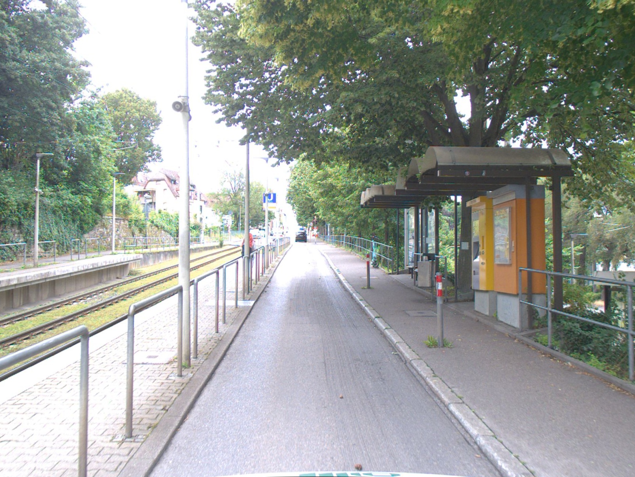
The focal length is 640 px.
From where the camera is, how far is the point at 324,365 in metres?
7.54

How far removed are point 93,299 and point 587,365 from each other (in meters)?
21.1

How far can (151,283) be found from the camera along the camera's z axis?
3039 cm

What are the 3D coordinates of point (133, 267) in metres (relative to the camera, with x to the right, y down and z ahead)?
(-10.50, 1.57, 36.45)

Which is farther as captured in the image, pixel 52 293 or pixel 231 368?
pixel 52 293

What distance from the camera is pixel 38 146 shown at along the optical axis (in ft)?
92.0

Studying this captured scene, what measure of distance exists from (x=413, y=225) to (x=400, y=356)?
45.3 ft

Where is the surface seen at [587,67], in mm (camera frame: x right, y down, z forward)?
(3055, -1837, 7242)

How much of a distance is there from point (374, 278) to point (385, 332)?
1059cm

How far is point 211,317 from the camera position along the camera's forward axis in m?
11.3

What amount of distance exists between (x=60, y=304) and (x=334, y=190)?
64.0 feet

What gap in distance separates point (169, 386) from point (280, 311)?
6.50 meters

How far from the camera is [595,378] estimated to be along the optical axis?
6396mm

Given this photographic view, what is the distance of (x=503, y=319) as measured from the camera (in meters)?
10.3

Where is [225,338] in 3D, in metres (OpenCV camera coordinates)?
(-1.32, 1.37, 9.17)

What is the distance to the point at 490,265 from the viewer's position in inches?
438

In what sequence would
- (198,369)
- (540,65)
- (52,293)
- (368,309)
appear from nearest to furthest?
(198,369) → (540,65) → (368,309) → (52,293)

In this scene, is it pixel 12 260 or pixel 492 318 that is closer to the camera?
pixel 492 318

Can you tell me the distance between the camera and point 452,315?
461 inches

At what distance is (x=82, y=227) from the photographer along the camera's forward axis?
36363mm

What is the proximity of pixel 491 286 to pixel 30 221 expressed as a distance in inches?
966

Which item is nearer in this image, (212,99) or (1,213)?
(212,99)

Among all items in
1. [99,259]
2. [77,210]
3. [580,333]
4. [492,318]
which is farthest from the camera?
[77,210]
